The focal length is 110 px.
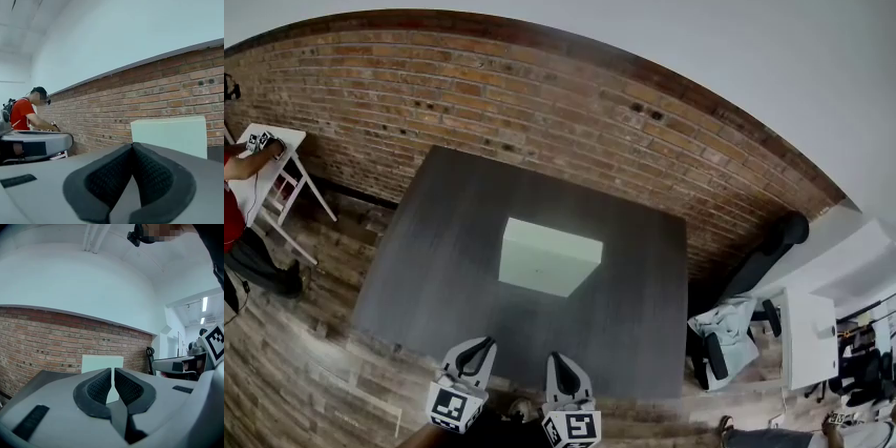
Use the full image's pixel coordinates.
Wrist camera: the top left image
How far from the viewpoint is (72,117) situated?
1.709 meters

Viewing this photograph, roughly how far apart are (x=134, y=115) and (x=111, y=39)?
700 mm

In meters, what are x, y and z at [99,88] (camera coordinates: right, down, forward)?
(-0.146, -0.258, 1.214)

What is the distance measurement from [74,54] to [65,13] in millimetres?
1074

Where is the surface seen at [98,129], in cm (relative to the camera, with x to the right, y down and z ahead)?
(-15.7, 20.7, 131.3)

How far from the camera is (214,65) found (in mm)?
462

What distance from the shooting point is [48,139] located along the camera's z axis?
0.140 meters

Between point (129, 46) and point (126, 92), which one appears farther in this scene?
point (126, 92)

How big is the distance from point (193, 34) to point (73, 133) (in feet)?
6.207

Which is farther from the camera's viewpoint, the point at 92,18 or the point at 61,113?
the point at 61,113

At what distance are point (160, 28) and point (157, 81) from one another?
0.390 metres

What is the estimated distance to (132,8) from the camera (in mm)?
639

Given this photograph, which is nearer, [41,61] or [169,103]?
[169,103]

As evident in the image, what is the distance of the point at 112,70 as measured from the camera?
0.882 meters

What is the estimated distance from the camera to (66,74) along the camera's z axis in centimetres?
143.7

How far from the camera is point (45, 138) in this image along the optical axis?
5.46 inches

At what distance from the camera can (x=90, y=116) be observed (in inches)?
54.82
